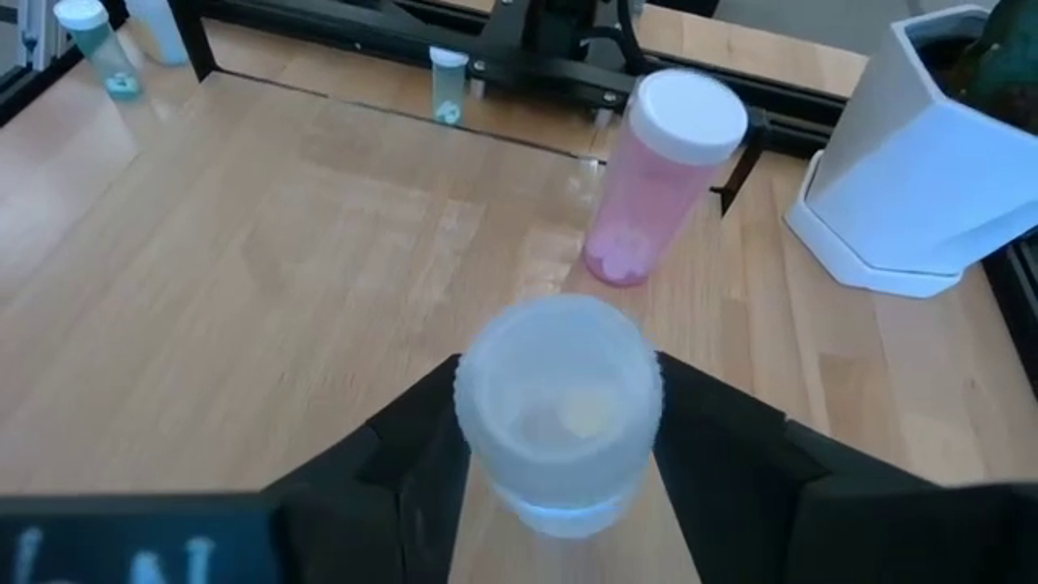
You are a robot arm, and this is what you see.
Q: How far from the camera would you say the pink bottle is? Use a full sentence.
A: The camera depth at the pink bottle is 11.6 cm.
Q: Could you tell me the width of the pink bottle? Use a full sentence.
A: The real width of the pink bottle is roughly 2.4 cm.
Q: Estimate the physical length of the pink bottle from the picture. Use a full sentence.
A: The estimate for the length of the pink bottle is 6.4 cm.
